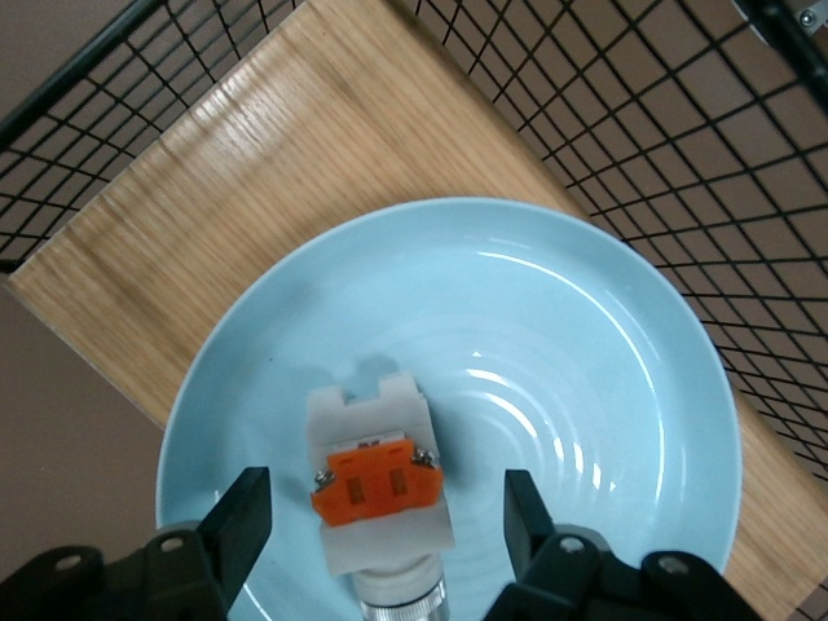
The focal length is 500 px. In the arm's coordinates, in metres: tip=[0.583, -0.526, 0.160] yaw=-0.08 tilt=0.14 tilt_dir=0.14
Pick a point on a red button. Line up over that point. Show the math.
Red button: pixel (379, 492)
Spot straight below the gripper: (386, 505)
Offset right in the picture ≈ -0.003 m
Offset up in the picture ≈ 0.017 m
Picture right, in the arm's axes = (cos(yaw), sin(yaw)) = (cos(-0.08), sin(-0.08)) = (0.997, -0.080)
Picture up, in the arm's axes = (-sin(yaw), cos(yaw)) = (0.080, 0.997)
Move = offset right · picture right + offset up · picture up = -0.003 · (0.997, -0.080) + 0.017 · (0.080, 0.997) = (-0.002, 0.017) m
Goal = tip + move = (0.583, -0.526) + (-0.002, 0.017) = (0.581, -0.509) m
Distance to move = √((-0.002)² + 0.017²) = 0.017 m
Already lined up (within 0.02 m)? 0.017 < 0.02, so yes
